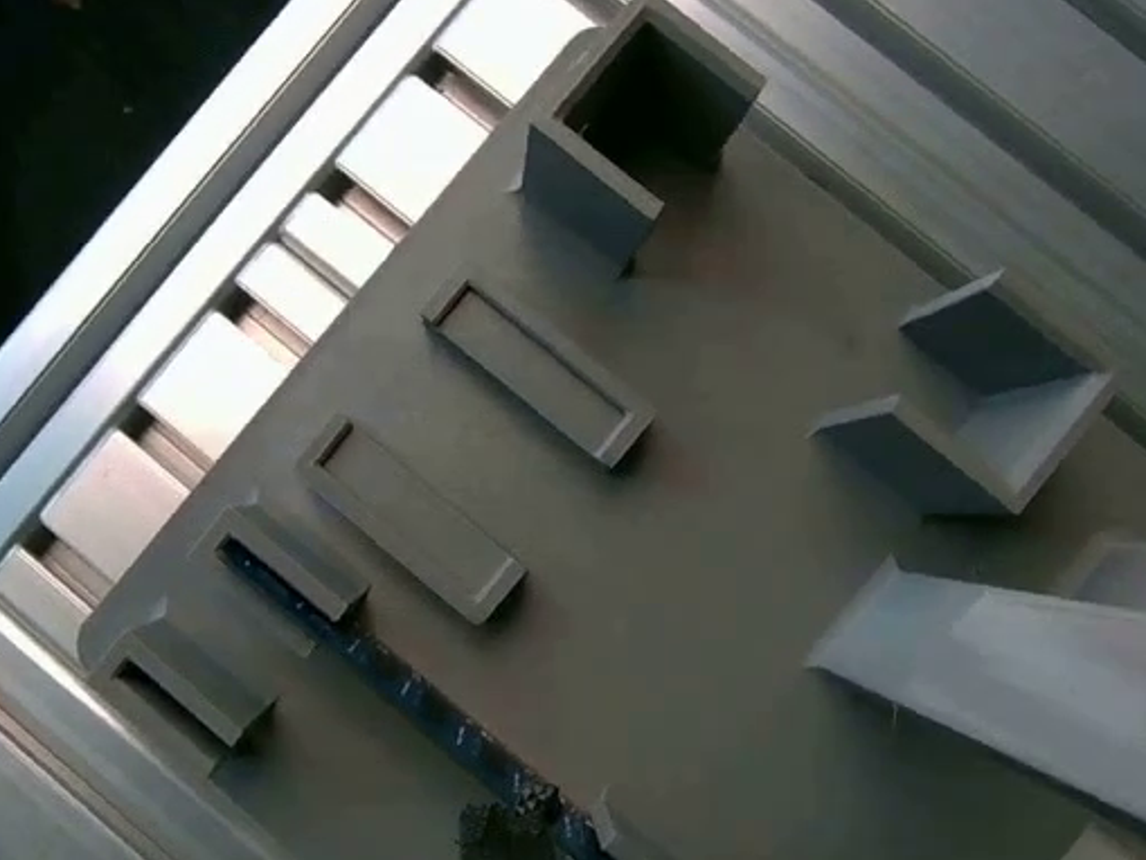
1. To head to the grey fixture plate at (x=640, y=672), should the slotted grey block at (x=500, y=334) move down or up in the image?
down
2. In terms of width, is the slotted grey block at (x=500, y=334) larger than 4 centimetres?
No.
